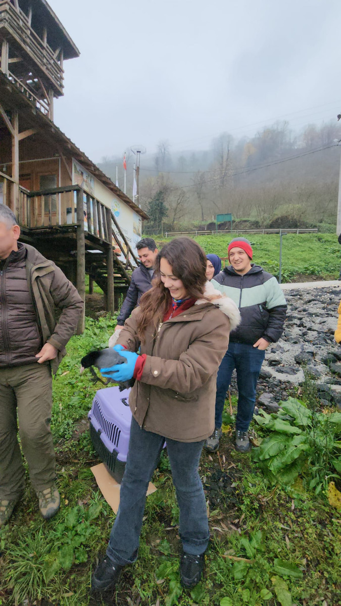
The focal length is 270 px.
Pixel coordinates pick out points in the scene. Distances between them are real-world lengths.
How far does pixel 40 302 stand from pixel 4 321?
0.85 ft

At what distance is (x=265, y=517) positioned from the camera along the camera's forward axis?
2014 mm

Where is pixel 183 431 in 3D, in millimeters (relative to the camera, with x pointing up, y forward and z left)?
(-674, 1426, -69)

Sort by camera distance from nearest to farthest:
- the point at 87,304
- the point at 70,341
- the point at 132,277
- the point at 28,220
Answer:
the point at 132,277 → the point at 70,341 → the point at 28,220 → the point at 87,304

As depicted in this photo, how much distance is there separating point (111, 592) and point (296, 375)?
12.6 feet

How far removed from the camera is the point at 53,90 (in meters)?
12.1

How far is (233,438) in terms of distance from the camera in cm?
288

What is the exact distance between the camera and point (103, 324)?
280 inches

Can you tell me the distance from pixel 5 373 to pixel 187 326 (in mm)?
1400

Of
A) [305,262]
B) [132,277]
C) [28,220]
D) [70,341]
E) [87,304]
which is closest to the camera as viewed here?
[132,277]

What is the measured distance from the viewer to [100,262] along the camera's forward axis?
32.2ft

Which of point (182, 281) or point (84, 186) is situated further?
point (84, 186)

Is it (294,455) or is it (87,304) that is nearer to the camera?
(294,455)

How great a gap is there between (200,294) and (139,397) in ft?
2.21

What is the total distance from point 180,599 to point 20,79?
16063 mm

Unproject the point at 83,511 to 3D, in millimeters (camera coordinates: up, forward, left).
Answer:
(-1582, 2053, 662)

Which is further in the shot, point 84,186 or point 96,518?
point 84,186

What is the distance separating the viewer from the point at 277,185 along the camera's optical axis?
4538cm

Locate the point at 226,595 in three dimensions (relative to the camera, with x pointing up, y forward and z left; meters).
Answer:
(-1.70, 1.58, -0.33)

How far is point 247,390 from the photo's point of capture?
261cm

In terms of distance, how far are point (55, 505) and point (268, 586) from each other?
4.97 feet

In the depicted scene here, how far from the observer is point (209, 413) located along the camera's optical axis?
151 cm

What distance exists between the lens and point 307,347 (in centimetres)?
562
